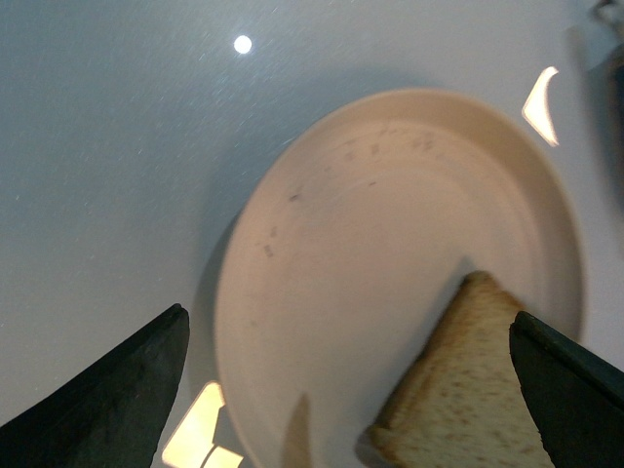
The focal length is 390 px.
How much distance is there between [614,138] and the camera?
28.7 centimetres

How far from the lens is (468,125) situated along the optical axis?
20.9cm

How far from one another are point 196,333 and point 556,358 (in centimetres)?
14.1

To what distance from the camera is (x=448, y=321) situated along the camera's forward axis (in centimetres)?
21.0

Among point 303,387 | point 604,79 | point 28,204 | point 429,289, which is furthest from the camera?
point 604,79

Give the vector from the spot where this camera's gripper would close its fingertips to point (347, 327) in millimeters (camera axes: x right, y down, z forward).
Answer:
(10, 24, 97)

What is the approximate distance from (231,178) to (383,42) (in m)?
0.119

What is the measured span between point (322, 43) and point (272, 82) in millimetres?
37

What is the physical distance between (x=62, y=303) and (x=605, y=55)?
0.374m

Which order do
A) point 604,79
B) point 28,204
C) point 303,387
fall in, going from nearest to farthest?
point 28,204
point 303,387
point 604,79

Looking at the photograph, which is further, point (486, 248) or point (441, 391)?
point (486, 248)

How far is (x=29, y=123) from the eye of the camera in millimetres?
158

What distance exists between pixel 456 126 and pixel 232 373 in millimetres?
169

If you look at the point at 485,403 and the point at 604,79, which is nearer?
the point at 485,403

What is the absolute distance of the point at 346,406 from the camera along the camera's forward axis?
198mm

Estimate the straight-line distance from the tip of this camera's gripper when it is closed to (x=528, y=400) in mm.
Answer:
47

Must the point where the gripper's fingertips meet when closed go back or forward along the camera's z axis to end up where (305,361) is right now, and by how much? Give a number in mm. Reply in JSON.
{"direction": "forward", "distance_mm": 89}

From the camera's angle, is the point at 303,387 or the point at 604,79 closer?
the point at 303,387

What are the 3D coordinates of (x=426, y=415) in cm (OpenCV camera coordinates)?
(5.6, 8.6, 18.9)

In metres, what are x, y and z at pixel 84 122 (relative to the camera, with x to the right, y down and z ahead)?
(-0.097, -0.050, 0.165)

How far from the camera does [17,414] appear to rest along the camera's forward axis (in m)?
0.155

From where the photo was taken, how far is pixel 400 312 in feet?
0.694

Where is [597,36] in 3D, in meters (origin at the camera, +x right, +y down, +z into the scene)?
(0.213, -0.151, 0.288)

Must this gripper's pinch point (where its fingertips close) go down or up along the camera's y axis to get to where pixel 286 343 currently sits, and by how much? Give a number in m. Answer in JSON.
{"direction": "down", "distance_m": 0.029}

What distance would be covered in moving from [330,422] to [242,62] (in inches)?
7.24

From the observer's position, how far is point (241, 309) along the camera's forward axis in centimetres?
17.7

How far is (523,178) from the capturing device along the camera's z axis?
0.740 feet
